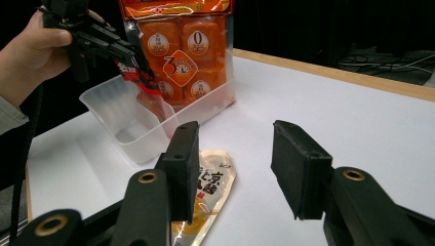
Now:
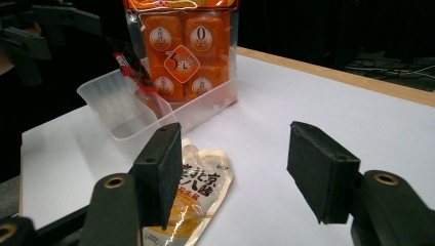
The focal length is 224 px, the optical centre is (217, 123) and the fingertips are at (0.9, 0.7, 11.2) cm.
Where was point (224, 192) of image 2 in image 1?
[228, 189]
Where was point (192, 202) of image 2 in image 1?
[198, 200]
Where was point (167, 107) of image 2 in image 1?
[170, 109]
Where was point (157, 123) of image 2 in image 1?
[160, 126]
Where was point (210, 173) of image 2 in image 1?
[213, 172]
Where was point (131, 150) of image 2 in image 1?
[136, 153]
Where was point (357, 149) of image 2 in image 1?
[350, 144]
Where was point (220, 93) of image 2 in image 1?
[218, 95]
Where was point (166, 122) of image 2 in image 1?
[169, 125]
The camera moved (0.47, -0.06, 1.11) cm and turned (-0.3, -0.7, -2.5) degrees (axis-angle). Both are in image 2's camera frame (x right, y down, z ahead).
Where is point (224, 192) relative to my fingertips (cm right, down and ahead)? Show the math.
Match in image 1: (228, 189)
Lens distortion: small
Corrected for the turn = (228, 189) rotated by (0.3, 0.7, 2.5) degrees = (228, 188)
Disparity in x = 228 − 224 = 4 px, too small to triangulate
Estimated depth ≈ 25.1 cm
Right of the camera = (x − centre x) × depth ÷ focal length = (224 − 217) × 25.1 ÷ 224 = 0.8 cm
Down from the camera = (y − centre y) × depth ÷ focal length = (192 − 123) × 25.1 ÷ 224 = 7.7 cm
From the fingertips = (right, down, depth) − fingertips = (0.8, 7.7, 25.1) − (0.9, 0.7, 11.2) = (-0.1, 7.0, 13.9) cm
If I closed now, would that point be between the fingertips? no
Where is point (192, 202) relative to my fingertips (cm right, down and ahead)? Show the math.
Match in image 1: (198, 200)
Lens distortion: small
Corrected for the turn = (198, 200) rotated by (0.3, 0.7, 2.5) degrees = (197, 198)
Disparity in x = 197 − 192 = 5 px, too small to triangulate
Estimated depth ≈ 23.7 cm
Right of the camera = (x − centre x) × depth ÷ focal length = (192 − 217) × 23.7 ÷ 224 = -2.6 cm
Down from the camera = (y − centre y) × depth ÷ focal length = (202 − 123) × 23.7 ÷ 224 = 8.4 cm
From the fingertips = (right, down, depth) − fingertips = (-2.6, 8.4, 23.7) − (0.9, 0.7, 11.2) = (-3.5, 7.7, 12.5) cm
If I closed now, would that point be between the fingertips? no
